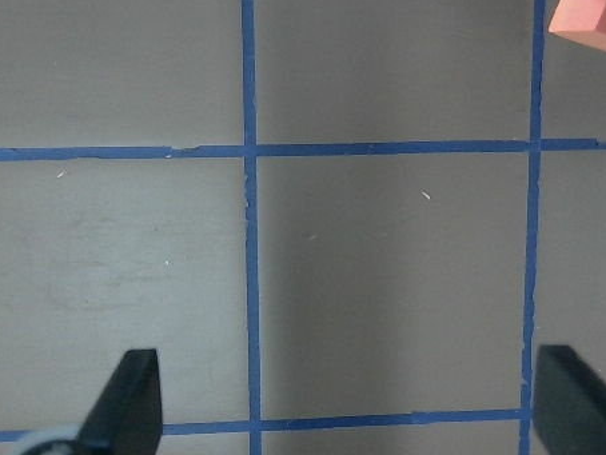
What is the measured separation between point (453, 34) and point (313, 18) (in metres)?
0.116

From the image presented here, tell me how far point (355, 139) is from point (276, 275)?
132mm

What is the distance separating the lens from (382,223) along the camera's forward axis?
528mm

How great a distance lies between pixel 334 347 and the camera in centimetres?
54.2

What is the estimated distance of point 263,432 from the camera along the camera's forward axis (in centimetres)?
54.9

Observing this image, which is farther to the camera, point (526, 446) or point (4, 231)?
point (526, 446)

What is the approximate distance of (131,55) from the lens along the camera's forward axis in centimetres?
49.5

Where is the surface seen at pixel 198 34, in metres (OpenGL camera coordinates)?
(-0.084, 0.155, -0.495)

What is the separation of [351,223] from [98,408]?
41.8cm

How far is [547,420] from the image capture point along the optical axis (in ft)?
0.454

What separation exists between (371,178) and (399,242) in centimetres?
6.0

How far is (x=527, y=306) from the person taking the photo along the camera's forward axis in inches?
21.53

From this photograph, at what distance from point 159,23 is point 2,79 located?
13.3 centimetres

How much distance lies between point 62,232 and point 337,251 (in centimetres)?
22.8

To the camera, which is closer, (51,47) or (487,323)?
(51,47)

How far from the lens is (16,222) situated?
1.671 ft

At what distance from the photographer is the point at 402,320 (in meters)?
0.542

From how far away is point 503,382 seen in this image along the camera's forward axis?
0.556 meters

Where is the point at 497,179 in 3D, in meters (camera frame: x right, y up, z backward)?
(0.164, 0.041, -0.528)

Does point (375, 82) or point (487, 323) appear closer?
point (375, 82)

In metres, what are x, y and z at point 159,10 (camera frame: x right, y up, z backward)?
(-0.114, 0.173, -0.491)
